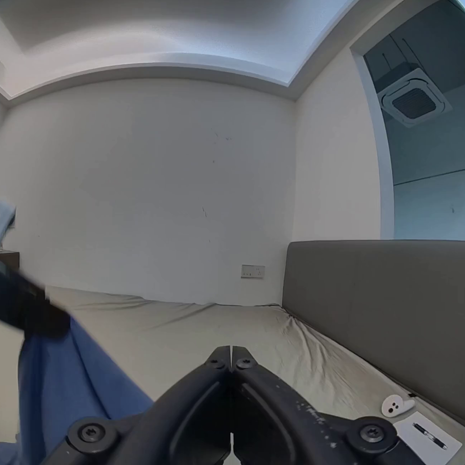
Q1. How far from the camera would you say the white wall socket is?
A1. Approximately 58.2 inches.

